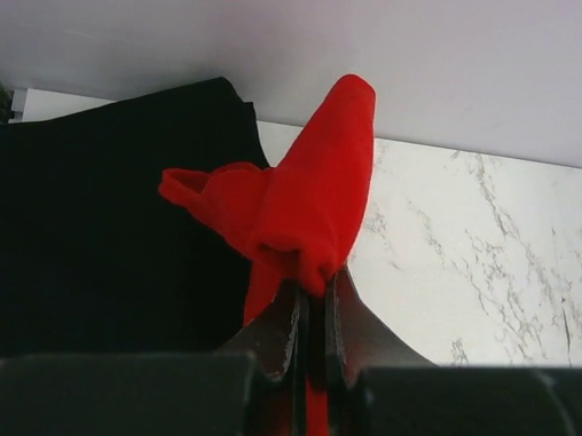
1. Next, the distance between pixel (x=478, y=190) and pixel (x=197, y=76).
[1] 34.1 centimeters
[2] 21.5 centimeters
[1]
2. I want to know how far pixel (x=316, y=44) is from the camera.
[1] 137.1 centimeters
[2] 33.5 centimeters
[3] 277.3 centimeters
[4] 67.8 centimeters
[2]
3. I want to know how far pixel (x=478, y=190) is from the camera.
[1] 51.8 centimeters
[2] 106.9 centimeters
[1]
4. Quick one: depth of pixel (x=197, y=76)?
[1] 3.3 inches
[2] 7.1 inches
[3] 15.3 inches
[3]
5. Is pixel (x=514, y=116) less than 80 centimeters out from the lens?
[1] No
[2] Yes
[2]
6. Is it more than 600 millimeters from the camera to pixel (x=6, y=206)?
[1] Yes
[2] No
[2]
